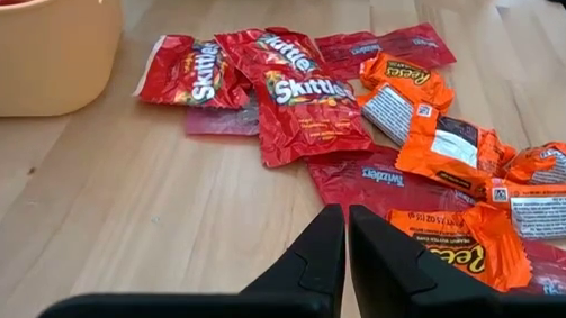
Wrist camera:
If you stretched a string from point column 430, row 274 straight to point column 46, row 3, how long would it be?
Answer:
It's about 18.9 cm.
What distance separates point column 437, row 236 from the camera?
Answer:
18.3 cm from the camera.
between point column 475, row 16 and point column 46, row 3 which is further from camera
Answer:
That's point column 475, row 16.
Distance from camera: which is greater, point column 430, row 274 or point column 24, row 190?
Answer:
Point column 24, row 190 lies farther out.
camera to point column 537, row 243 distance pls
Answer:
The camera is 19.5 cm from point column 537, row 243.
